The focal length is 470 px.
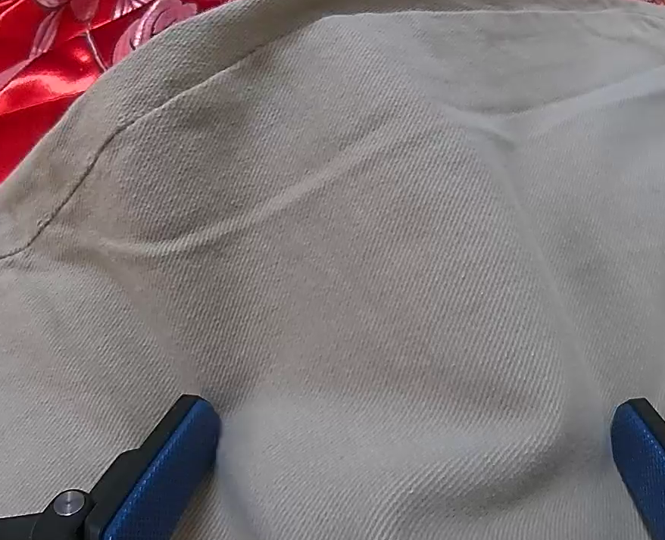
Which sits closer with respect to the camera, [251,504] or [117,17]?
[251,504]

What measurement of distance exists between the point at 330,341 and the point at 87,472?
6.7 centimetres

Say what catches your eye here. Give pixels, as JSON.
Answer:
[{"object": "red satin bedspread", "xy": [64, 20]}]

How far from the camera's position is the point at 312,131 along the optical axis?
117mm

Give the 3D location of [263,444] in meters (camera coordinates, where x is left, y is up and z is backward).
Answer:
(0.015, -0.036, -0.093)

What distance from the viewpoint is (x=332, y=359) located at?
0.319 feet

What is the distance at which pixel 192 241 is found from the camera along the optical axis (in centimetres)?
11.1

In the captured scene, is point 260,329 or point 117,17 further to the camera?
point 117,17

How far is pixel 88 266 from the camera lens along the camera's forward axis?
11.4 centimetres

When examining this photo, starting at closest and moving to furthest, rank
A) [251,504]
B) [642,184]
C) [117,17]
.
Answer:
1. [251,504]
2. [642,184]
3. [117,17]

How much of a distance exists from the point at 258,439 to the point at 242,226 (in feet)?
0.162

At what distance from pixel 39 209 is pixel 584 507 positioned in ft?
0.522

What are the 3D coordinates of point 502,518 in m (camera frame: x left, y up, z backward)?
(-0.030, -0.046, -0.074)

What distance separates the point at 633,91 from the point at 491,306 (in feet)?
0.366

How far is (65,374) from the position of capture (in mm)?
103

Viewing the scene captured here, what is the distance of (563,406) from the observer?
83mm

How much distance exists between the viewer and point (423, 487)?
0.075 meters

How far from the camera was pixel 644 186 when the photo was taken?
11.2 cm
